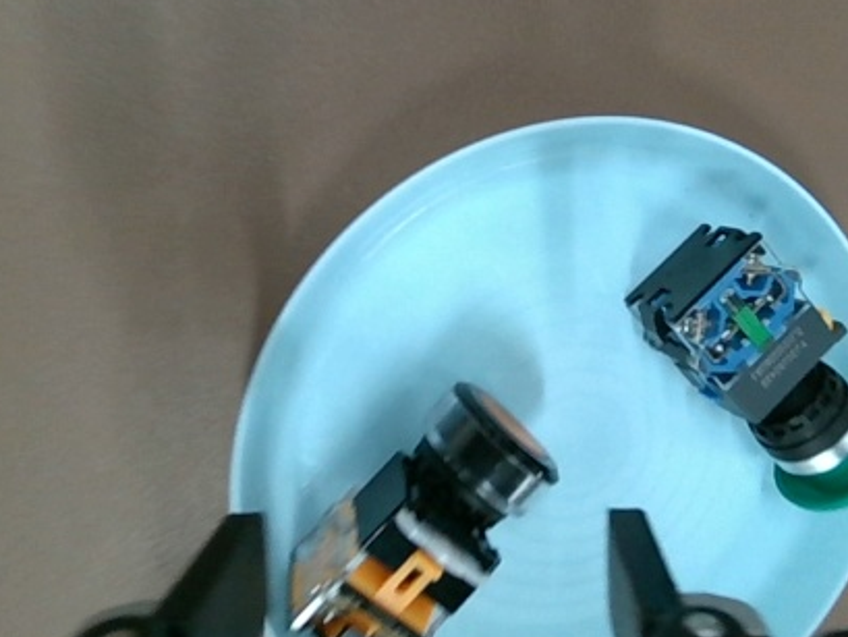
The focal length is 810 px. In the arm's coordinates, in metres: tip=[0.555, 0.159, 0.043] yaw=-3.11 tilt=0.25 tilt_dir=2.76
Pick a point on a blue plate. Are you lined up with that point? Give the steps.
Blue plate: at (490, 272)
Going straight down, the gripper lands at: (415, 472)
Offset right in the image: about 0.025 m
Offset up in the image: about 0.044 m
Image right, in the arm's axes = (cos(yaw), sin(yaw)) = (cos(-3.11), sin(-3.11)) = (-1.000, -0.032)
Image up, in the arm's axes = (-sin(yaw), cos(yaw)) = (0.032, -1.000)
Move = offset right * image right + offset up * image up = 0.025 * (-1.000, -0.032) + 0.044 * (0.032, -1.000) = (-0.024, -0.045) m
Target = tip + move = (0.555, 0.159) + (-0.024, -0.045) = (0.531, 0.114) m
Distance to move = sqrt((-0.024)^2 + (-0.045)^2) = 0.051 m
Lined up (within 0.02 m)? 0.051 >= 0.02, so no
